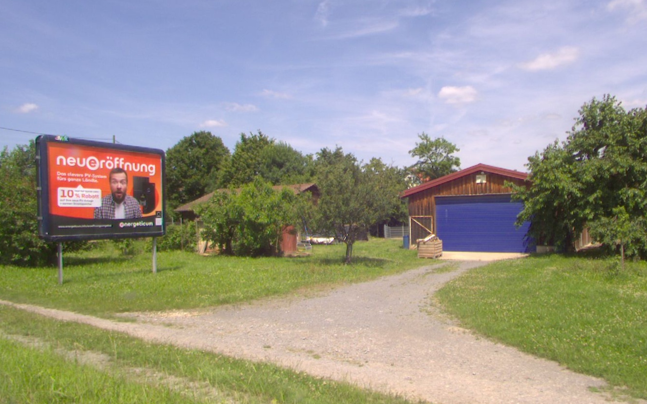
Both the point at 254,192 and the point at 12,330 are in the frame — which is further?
the point at 254,192

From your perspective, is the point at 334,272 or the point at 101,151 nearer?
the point at 101,151

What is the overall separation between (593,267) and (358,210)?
885 centimetres

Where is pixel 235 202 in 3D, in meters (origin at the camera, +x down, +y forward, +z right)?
(0.02, 21.55, -3.81)

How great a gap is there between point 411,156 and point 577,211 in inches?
1625

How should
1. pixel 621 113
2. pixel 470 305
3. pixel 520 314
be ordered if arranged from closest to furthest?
1. pixel 520 314
2. pixel 470 305
3. pixel 621 113

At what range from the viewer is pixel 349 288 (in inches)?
555

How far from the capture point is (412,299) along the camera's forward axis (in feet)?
39.1

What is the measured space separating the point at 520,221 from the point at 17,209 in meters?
20.7

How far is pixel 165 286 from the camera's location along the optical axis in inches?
540

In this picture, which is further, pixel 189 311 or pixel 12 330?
pixel 189 311

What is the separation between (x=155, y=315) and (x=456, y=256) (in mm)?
19133

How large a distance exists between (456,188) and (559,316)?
67.4ft

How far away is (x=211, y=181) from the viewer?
59.3 meters

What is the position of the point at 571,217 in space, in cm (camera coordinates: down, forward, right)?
(66, 2006, 1085)

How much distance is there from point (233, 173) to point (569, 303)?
50.4 meters

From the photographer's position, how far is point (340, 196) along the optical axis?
59.3 feet

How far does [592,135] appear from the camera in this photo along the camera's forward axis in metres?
20.1

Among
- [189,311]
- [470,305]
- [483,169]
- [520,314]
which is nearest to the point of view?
[520,314]

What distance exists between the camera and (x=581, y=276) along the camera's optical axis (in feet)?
42.7

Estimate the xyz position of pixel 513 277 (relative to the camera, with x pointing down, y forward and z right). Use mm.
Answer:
(2206, 13986, 5781)

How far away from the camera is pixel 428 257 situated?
83.6ft

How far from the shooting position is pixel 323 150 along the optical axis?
65155mm
